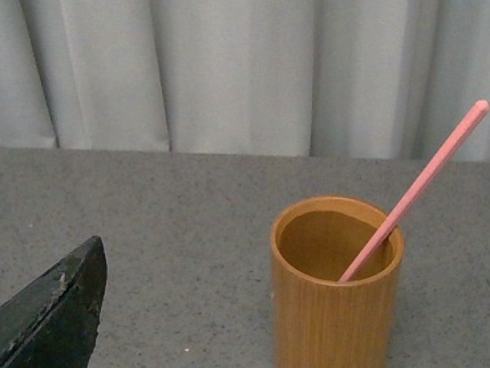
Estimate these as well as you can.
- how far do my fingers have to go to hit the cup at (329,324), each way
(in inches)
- right by 1 inch, down by 7 inches and forward by 5 inches
